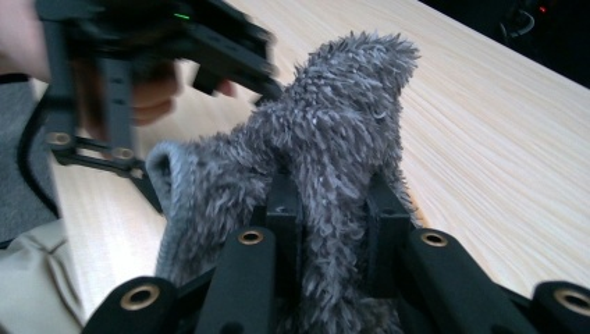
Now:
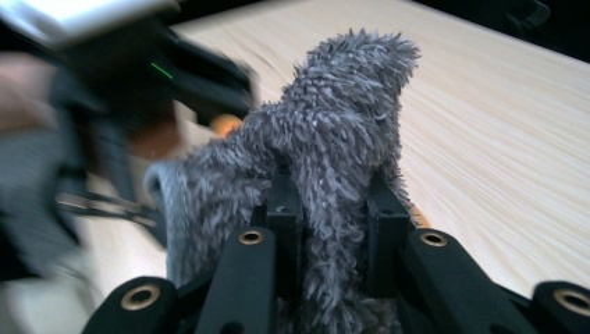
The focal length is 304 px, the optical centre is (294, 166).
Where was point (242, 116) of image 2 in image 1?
moved
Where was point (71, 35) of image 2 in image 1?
moved
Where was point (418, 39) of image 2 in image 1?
[419, 38]
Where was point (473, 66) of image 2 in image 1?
[471, 72]
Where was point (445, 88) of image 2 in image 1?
[443, 91]
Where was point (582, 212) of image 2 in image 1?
[559, 225]
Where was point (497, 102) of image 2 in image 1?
[490, 111]
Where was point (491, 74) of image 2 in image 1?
[487, 82]
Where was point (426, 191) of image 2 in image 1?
[420, 193]
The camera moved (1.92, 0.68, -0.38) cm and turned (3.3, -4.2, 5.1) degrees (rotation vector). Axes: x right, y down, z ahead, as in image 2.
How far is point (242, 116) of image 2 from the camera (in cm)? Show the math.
Match in image 1: it moved, so can't triangulate
Depth ≈ 17.4 cm
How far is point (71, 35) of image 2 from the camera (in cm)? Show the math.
Match in image 1: it moved, so can't triangulate
Depth ≈ 12.6 cm
